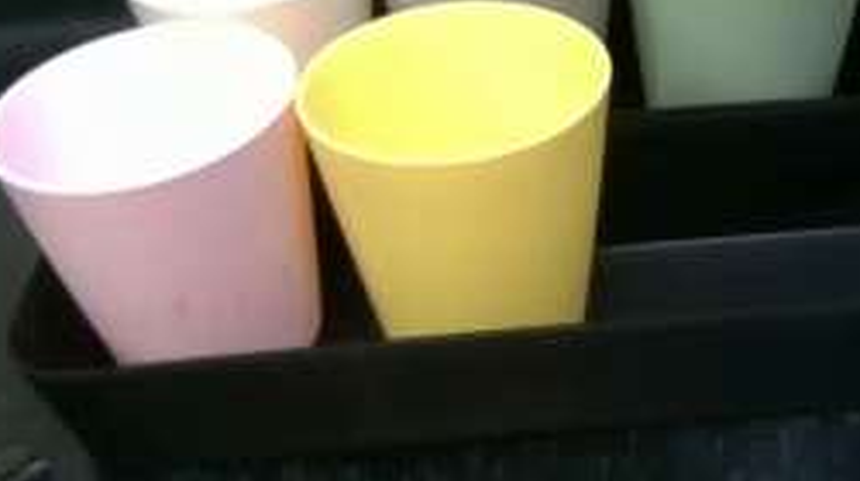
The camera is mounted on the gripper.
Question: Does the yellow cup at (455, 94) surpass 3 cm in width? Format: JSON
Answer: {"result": true}

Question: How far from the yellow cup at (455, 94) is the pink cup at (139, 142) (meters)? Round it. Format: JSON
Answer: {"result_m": 0.09}

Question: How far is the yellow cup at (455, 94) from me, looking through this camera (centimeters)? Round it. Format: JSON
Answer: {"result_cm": 30}

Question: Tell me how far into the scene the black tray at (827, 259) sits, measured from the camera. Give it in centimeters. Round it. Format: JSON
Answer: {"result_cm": 33}

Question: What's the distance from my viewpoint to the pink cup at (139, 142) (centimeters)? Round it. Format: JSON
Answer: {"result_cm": 30}

